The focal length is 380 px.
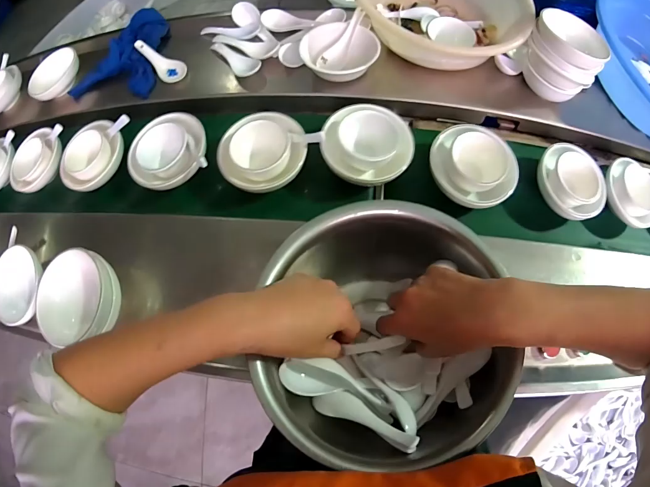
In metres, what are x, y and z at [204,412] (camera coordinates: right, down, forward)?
(-0.439, 0.604, 1.241)

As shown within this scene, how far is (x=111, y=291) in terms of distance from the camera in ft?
1.290

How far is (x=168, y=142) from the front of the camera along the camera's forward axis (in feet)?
1.721

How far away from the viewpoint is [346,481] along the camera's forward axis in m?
0.243

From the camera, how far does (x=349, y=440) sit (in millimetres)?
339

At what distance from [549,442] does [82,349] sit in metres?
0.689

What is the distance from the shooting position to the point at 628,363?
0.228 metres

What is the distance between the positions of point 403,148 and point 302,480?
1.280 feet

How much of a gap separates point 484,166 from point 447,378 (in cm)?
28.8

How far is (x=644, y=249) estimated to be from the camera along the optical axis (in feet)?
1.548

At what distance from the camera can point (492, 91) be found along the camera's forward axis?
1.708 feet

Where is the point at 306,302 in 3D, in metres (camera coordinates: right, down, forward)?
(-0.014, 0.044, 0.283)

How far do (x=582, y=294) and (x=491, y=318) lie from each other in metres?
0.075

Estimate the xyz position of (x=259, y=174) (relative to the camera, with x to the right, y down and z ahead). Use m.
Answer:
(-0.082, -0.087, 0.474)

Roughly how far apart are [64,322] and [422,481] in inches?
16.46

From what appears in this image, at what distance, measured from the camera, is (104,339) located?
0.250 m

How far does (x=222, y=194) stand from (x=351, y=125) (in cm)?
21.3

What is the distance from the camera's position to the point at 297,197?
22.04 inches
